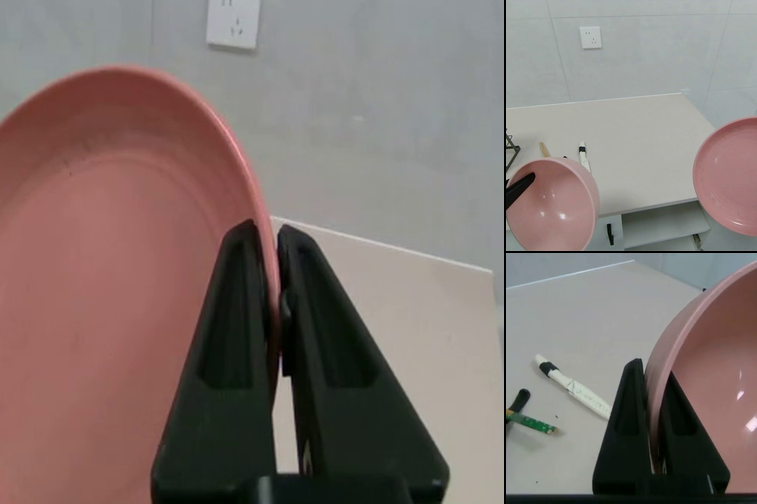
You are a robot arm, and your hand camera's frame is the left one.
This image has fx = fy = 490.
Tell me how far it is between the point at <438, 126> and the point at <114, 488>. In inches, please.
27.3 inches.
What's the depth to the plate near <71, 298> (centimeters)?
16.6 centimeters.
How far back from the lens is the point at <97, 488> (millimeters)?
142 millimeters.
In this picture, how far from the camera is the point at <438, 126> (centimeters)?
71.0 centimeters.
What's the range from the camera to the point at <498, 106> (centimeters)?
67.1 centimeters.
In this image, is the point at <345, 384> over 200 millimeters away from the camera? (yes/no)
No.
